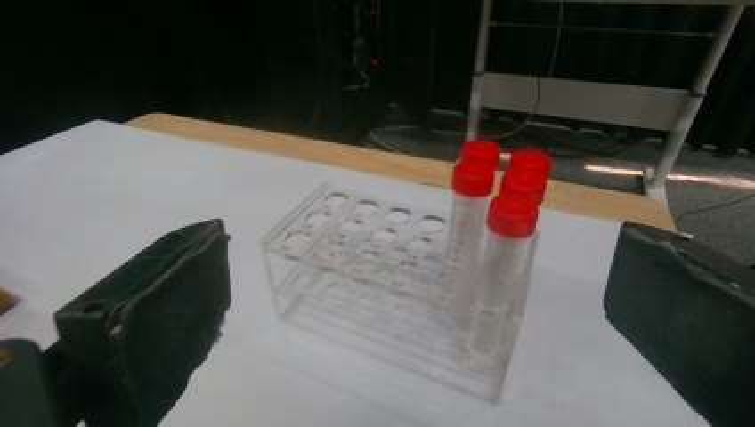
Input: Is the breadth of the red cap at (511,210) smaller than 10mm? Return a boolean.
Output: False
